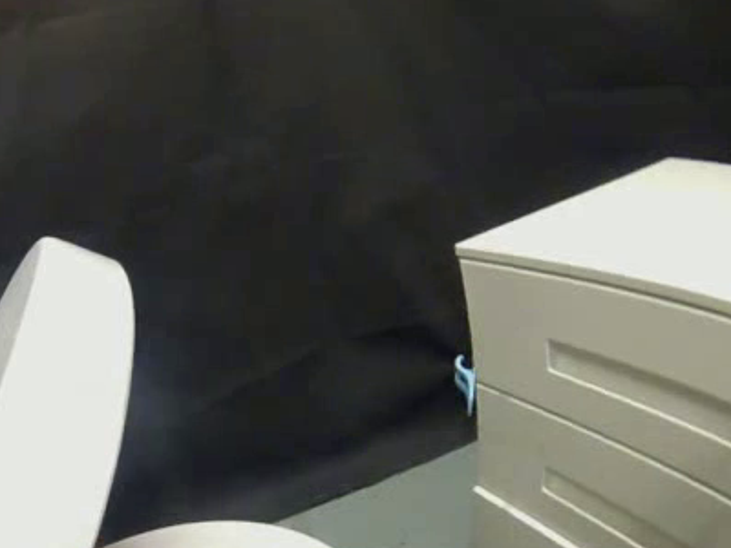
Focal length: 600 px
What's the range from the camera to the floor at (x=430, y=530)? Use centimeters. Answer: About 93.3 centimeters.
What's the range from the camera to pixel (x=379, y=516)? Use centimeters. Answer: About 97.9 centimeters.
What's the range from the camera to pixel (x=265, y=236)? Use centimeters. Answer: About 104.6 centimeters.
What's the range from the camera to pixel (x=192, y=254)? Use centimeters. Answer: About 97.5 centimeters.
